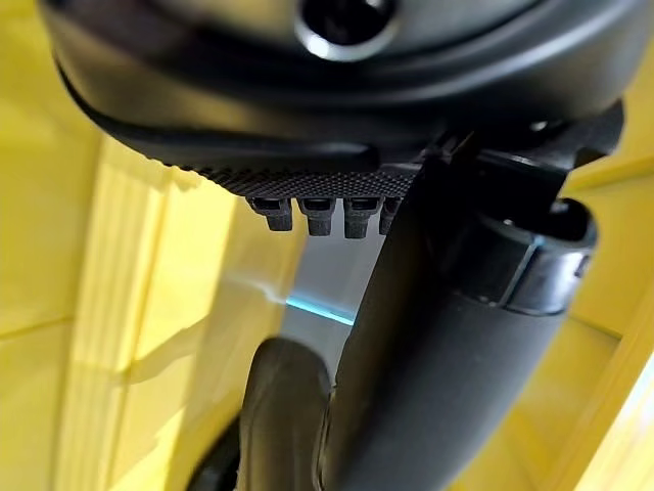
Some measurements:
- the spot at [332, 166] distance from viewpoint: 0.072 m.
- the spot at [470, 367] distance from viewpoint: 0.062 m.
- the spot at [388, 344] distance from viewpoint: 0.067 m.
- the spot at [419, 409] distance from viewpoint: 0.067 m.
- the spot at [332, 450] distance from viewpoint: 0.087 m.
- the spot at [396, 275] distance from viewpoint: 0.064 m.
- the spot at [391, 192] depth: 0.093 m.
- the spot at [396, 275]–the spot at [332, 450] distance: 0.057 m.
